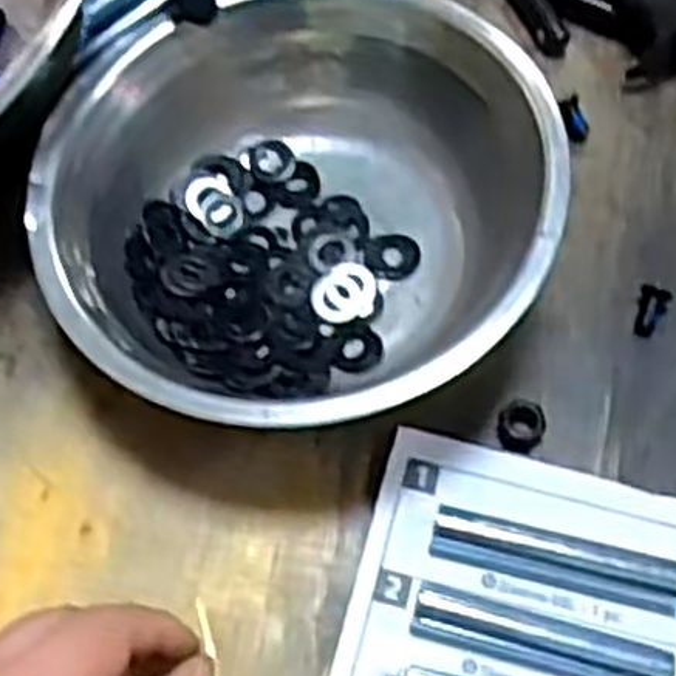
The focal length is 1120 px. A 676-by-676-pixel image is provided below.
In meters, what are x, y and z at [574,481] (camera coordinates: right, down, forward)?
(0.087, 0.053, 0.405)

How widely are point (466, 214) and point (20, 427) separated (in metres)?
0.187

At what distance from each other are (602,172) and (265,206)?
0.142m

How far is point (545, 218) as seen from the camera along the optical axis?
378 mm

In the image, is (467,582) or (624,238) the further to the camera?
(624,238)

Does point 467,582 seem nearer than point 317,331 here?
Yes

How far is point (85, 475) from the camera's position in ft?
1.335

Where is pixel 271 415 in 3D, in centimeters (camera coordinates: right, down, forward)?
(-2.1, 2.5, 35.7)

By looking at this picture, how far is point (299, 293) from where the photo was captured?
1.435 feet

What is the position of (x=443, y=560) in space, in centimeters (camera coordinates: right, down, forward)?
(3.7, 7.8, 38.7)

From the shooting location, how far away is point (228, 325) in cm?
43.1

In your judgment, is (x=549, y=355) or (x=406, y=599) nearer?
(x=406, y=599)

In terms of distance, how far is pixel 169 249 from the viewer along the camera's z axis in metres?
0.444

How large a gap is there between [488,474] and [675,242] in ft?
0.437

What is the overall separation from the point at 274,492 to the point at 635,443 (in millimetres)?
136

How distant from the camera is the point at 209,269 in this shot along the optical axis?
0.445 metres

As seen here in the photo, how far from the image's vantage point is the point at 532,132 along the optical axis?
1.300 feet

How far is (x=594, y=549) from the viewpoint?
38.7cm

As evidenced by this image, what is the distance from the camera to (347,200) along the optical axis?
45.5cm

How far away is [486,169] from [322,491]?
13.5cm

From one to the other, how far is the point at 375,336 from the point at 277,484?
0.221 ft
